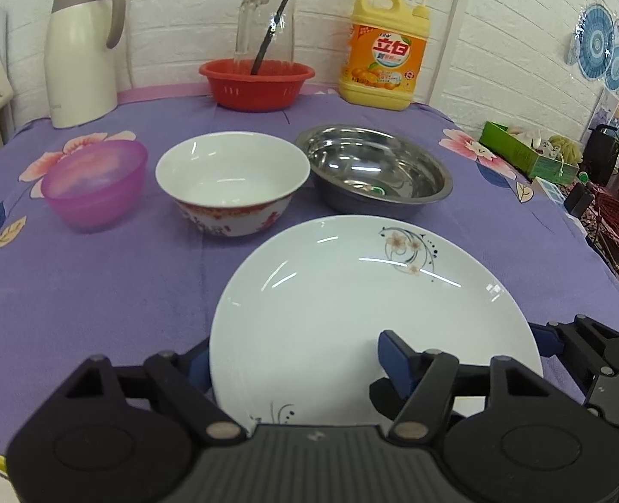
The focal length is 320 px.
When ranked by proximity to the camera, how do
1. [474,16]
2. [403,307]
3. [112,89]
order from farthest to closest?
[474,16]
[112,89]
[403,307]

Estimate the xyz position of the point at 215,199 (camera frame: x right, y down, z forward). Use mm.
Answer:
(-77, -43, 252)

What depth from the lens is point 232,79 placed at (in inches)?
15.23

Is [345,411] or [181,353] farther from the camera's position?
[181,353]

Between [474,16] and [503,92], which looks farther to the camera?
[503,92]

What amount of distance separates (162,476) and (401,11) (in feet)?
2.095

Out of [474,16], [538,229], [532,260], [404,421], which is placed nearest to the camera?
[404,421]

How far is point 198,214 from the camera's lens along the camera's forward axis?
0.636 ft

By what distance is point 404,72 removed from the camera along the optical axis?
0.504 metres

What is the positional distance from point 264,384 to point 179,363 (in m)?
0.046

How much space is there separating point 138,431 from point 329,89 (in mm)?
648

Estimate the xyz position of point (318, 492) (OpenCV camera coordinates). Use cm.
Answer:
(0.1, 4.0, 4.2)

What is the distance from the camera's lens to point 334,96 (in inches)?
21.99

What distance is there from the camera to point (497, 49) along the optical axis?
59.7cm

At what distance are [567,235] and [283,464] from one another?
0.446 meters

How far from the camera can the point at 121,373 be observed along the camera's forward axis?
83 millimetres

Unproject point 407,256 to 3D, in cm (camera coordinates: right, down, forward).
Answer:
(6.2, 0.3, 19.6)

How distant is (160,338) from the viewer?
167mm

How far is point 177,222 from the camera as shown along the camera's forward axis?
0.793ft

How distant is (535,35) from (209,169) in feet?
3.105

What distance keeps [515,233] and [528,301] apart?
105 millimetres

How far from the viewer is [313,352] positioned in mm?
155
